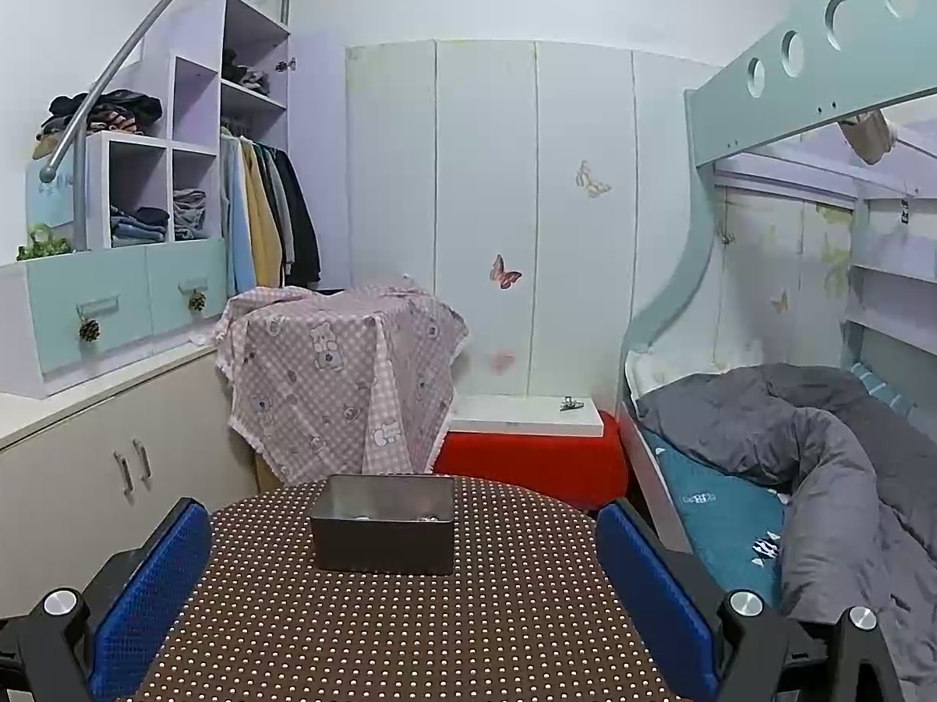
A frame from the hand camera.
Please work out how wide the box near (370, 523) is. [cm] To fit around the box near (370, 523), the fingers should spread 13.6 centimetres.
